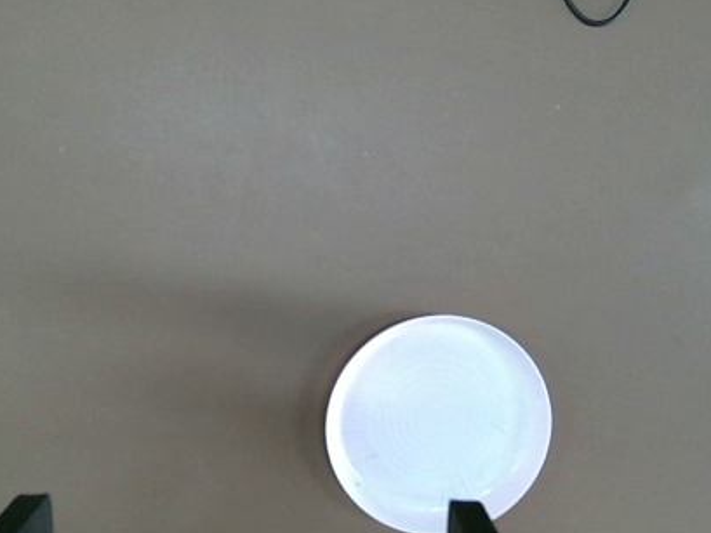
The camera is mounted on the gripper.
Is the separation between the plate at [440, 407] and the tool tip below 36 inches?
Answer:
yes
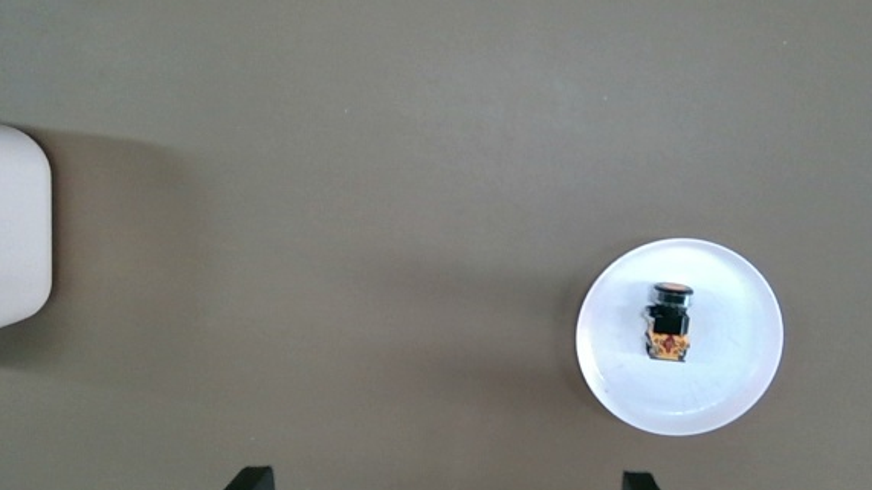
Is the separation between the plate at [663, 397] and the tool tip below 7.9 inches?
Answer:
no
